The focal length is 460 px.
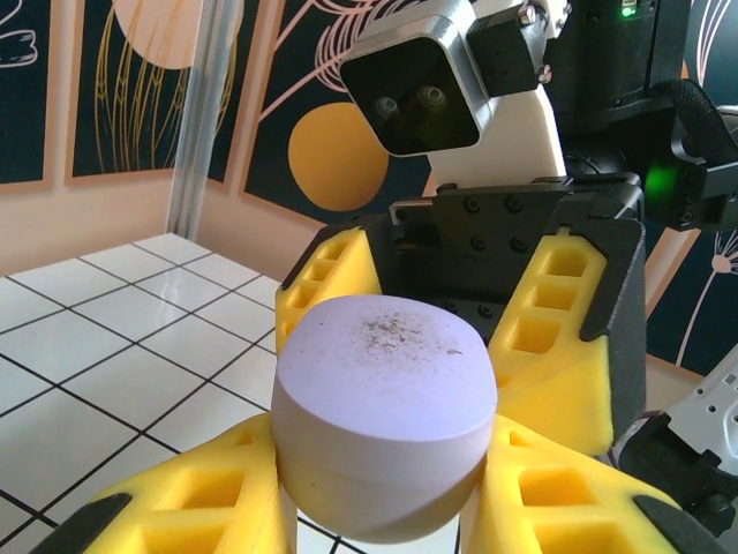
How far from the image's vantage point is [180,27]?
27.20 inches

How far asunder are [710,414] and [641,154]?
0.951 feet

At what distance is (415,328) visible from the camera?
0.290 feet

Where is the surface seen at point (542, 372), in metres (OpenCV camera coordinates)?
(0.040, 0.021, 0.104)

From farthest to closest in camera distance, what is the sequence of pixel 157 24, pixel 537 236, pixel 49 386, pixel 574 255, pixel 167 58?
pixel 167 58 > pixel 157 24 > pixel 49 386 > pixel 537 236 > pixel 574 255

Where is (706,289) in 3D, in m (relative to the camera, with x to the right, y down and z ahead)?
(0.498, 0.014, 0.662)

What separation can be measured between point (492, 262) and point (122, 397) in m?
0.414

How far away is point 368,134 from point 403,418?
721mm

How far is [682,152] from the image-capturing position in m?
0.213

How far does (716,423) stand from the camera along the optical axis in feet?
1.253

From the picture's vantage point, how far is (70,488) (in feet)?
1.146

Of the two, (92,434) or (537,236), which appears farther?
(92,434)

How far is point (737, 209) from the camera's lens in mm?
216

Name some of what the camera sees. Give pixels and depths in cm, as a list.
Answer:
- lavender charging case [386, 404]: 6.9 cm

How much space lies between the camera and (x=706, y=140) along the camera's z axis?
0.680 ft

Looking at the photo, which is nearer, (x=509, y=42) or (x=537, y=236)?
(x=509, y=42)

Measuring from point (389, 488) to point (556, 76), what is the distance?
0.621 ft

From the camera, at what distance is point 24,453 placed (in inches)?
14.22
